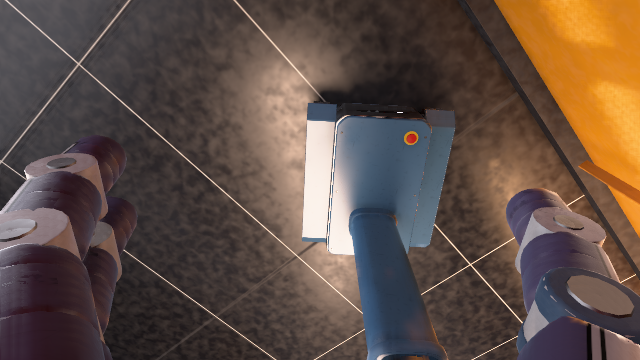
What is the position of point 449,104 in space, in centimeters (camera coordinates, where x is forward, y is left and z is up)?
(142.4, -51.1, 29.8)

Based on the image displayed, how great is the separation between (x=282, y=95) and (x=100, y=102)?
0.721m

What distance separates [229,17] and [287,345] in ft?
5.517

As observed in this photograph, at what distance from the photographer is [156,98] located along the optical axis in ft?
4.650

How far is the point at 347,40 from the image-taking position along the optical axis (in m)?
1.322

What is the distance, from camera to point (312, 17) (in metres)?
1.289

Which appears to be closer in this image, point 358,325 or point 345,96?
point 345,96

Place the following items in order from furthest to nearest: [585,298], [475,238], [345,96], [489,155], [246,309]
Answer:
[246,309]
[475,238]
[489,155]
[345,96]
[585,298]

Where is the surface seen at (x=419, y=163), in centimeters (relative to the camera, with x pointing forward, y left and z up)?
(124.5, -34.3, 5.7)

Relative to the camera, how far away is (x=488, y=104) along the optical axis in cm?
142.4

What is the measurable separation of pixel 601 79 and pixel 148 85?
1.478m

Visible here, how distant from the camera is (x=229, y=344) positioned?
2019 millimetres

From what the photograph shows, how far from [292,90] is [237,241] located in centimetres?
76.6

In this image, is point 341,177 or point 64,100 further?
point 64,100

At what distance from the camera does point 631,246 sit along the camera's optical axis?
1622 mm

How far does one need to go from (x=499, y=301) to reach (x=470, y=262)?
0.320 metres

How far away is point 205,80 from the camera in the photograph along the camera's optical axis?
138.6 cm

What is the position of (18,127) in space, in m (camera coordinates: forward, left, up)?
(1.471, 1.229, 0.214)

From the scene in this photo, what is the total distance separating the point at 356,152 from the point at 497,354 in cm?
162.0

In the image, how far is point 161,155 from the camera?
1523 mm

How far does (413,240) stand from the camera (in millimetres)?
1459

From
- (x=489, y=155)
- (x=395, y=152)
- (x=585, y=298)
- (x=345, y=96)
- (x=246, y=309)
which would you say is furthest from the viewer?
(x=246, y=309)

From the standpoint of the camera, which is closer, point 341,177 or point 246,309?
point 341,177
